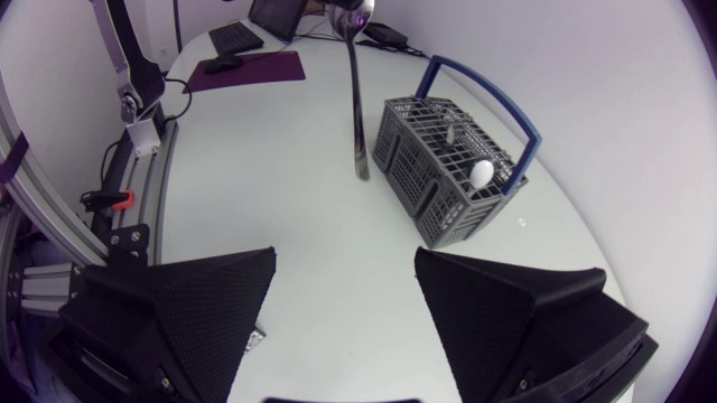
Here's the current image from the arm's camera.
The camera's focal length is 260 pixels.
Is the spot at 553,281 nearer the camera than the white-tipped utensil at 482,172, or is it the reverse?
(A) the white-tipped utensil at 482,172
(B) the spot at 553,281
(B) the spot at 553,281
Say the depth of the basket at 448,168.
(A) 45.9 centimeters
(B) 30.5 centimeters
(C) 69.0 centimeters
(B) 30.5 centimeters
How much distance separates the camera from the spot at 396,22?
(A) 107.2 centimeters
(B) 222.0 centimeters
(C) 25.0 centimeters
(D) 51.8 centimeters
(A) 107.2 centimeters
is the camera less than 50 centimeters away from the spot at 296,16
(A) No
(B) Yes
(A) No
